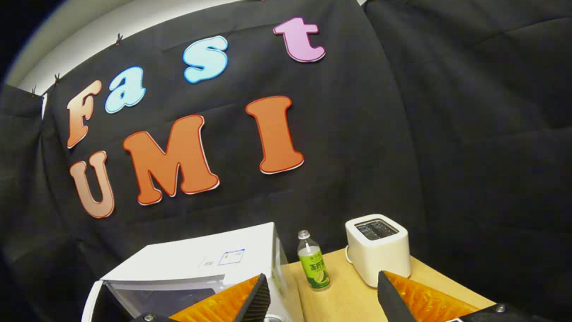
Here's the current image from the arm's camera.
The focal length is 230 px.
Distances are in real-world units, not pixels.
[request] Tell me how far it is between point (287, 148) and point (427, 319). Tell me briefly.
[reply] The distance of point (287, 148) from point (427, 319) is about 79.4 cm.
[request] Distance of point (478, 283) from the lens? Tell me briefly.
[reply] Looking through the camera, point (478, 283) is about 54.6 cm away.
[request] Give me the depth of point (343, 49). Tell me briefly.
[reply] The camera is separated from point (343, 49) by 88.8 cm.
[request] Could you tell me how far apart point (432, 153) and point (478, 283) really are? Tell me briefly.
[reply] Going straight from point (432, 153) to point (478, 283) covers 69.7 cm.
